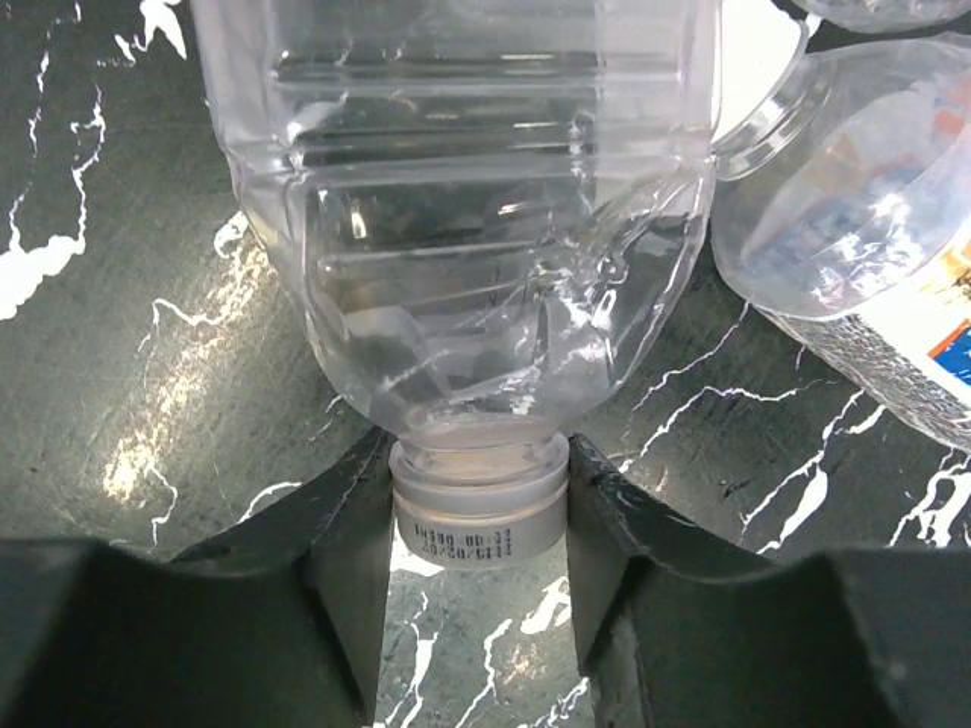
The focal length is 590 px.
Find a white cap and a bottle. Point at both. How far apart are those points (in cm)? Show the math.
White cap: pixel (493, 524), depth ~ 11.8 cm
Bottle: pixel (841, 216), depth ~ 11.8 cm
Gap across the image ~ 9.3 cm
Depth gap = 11.8 - 11.8 = 0.0 cm
Distance = sqrt(gap across the image**2 + depth gap**2) = sqrt(9.3**2 + 0.0**2) = 9.3 cm
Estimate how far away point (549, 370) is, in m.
0.123
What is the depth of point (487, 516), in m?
0.118
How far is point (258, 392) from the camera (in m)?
0.162
